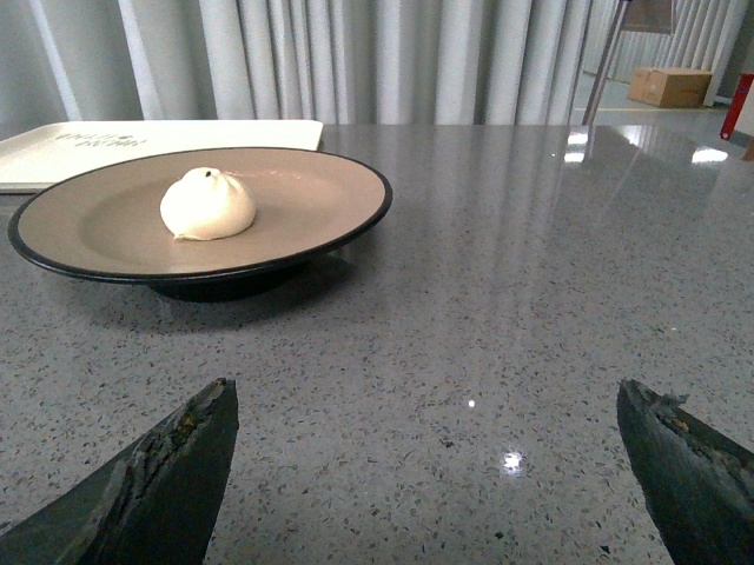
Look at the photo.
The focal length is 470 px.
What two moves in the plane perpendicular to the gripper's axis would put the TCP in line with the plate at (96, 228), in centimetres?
18.9 centimeters left, 4.7 centimeters down.

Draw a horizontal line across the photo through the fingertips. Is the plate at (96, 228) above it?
Yes.

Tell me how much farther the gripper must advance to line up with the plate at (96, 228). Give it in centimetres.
Around 20.0 centimeters.

